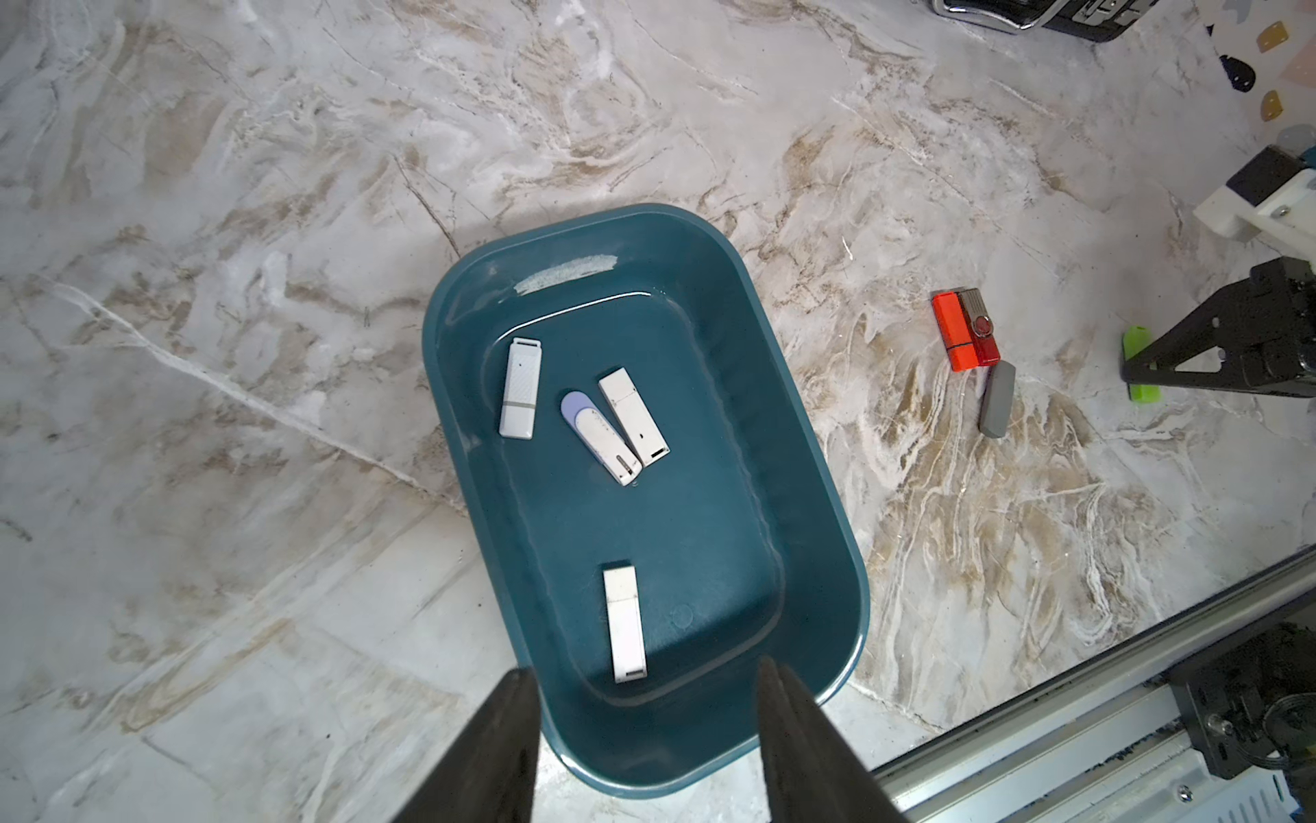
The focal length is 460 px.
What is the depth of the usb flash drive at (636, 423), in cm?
26.3
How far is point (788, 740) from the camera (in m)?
0.073
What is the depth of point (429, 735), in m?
0.235
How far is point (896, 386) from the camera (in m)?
0.325
